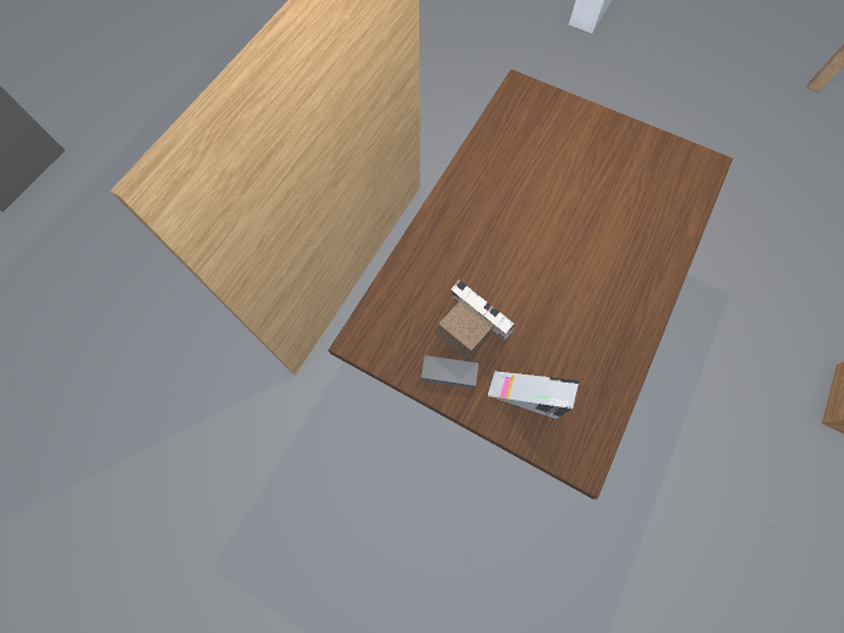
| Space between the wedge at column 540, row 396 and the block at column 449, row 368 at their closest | 1.1 inches |
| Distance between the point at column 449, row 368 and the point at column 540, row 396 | 7.0 inches |
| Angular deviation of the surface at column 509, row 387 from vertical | 52° |
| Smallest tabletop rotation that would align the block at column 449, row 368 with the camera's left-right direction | 9° |
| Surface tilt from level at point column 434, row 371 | 1° |
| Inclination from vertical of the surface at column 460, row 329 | 89° |
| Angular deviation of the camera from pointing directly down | 21° |
